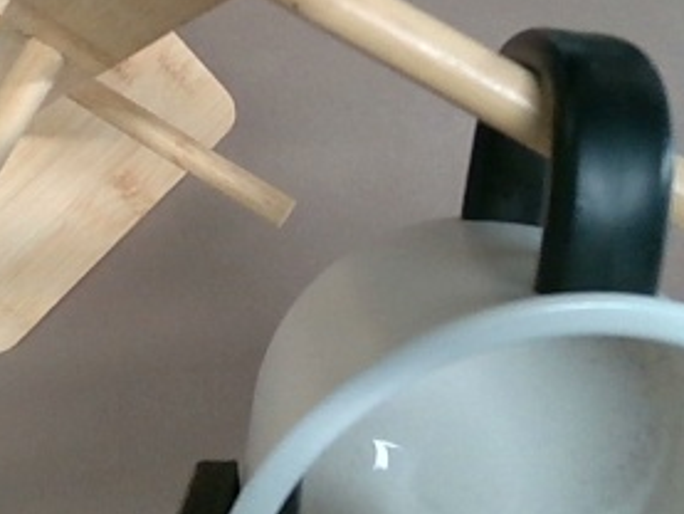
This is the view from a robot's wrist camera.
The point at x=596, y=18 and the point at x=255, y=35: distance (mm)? roughly 213 millimetres
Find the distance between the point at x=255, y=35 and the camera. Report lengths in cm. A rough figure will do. roughly 46 centimetres
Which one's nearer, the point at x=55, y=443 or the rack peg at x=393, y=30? the rack peg at x=393, y=30
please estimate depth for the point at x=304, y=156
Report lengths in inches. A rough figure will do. roughly 19 inches
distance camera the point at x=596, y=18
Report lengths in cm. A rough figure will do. roughly 55 centimetres
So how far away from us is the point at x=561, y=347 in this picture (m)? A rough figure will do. roughly 0.17 metres
